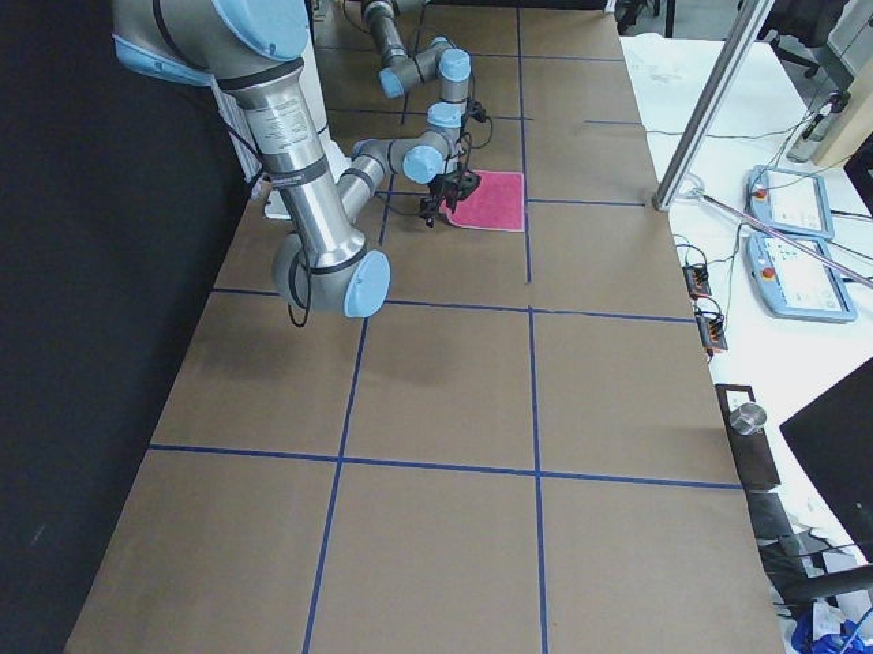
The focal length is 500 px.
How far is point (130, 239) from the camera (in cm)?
105.7
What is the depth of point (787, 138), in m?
1.758
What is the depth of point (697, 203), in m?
1.603
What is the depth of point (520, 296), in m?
1.262
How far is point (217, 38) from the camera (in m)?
0.590
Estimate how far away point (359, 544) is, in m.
0.929
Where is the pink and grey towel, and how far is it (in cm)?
(497, 202), 144.8 cm
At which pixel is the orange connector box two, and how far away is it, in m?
(709, 323), 1.293 m
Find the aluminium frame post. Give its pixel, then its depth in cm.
(688, 149), 126.3 cm
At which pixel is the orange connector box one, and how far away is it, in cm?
(697, 278), 137.0 cm
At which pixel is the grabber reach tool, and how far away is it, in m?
(690, 187), 1.627 m
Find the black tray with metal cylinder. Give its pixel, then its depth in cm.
(753, 453), 106.7 cm
